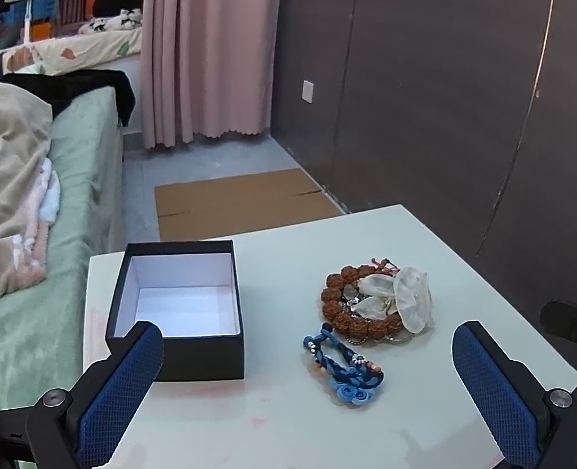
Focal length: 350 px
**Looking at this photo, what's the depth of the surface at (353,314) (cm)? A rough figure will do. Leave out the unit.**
32

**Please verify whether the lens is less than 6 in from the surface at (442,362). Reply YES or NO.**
NO

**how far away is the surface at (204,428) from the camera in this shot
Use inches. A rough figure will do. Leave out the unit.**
9

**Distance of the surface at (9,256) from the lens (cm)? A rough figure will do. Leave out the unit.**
31

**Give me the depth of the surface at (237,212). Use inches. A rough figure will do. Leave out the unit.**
50

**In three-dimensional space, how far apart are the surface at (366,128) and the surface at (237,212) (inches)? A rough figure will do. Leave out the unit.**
22

